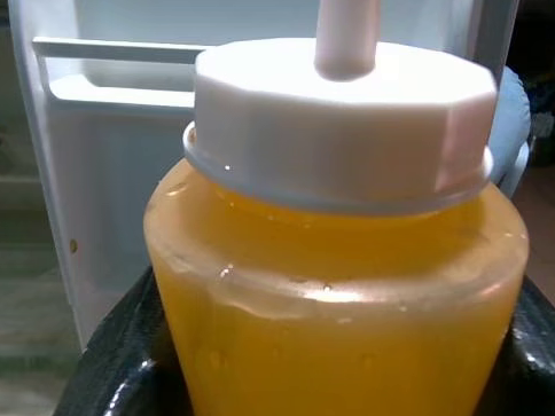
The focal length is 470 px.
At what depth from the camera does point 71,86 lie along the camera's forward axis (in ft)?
1.285

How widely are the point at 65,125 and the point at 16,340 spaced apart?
22.46 inches

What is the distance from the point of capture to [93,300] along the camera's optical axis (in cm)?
50.3

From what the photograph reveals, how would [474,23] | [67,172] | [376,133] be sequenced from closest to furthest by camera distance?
[376,133]
[474,23]
[67,172]

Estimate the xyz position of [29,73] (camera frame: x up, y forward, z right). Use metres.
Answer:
(0.109, 0.380, -0.202)

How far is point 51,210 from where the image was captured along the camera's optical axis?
446 mm

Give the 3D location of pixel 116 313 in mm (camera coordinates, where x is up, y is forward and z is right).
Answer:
(-15, 65, -22)

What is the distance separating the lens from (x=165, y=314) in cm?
6.2

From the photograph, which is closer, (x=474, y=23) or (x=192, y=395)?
(x=192, y=395)

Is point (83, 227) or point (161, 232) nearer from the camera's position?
point (161, 232)

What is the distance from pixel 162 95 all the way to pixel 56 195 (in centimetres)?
14.8

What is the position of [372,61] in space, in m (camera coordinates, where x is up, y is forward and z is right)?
(0.020, 0.062, 0.013)

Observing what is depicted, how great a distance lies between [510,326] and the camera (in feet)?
0.206

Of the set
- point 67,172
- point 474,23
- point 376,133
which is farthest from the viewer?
point 67,172

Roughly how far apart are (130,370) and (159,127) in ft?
1.208

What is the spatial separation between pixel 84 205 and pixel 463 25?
0.374m

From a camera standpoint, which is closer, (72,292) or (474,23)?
(474,23)

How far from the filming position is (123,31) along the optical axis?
0.409 metres

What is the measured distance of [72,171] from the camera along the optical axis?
43.6 centimetres

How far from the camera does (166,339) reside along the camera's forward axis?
60 millimetres

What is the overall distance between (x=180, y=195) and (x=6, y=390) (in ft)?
3.128

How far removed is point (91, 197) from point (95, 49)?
153 millimetres

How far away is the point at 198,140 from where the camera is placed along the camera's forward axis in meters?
0.064
